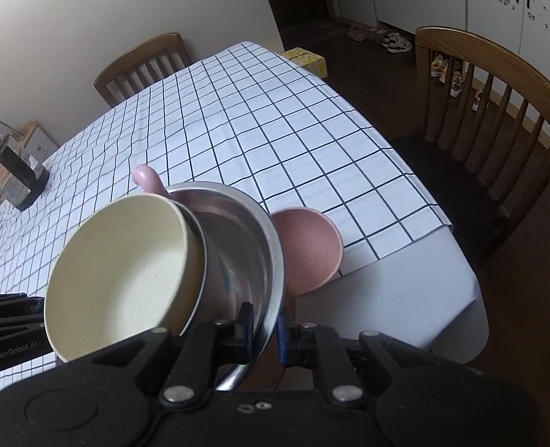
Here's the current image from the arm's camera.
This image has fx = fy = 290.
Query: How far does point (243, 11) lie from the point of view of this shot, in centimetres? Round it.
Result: It's about 109 cm away.
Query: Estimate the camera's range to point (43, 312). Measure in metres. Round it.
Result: 0.16 m or so.
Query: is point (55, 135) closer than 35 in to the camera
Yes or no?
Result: No
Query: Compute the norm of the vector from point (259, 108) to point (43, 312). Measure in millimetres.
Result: They're about 412 mm apart.
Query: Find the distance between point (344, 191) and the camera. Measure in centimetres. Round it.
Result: I'd estimate 31 cm.
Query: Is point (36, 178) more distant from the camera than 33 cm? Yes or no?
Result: Yes
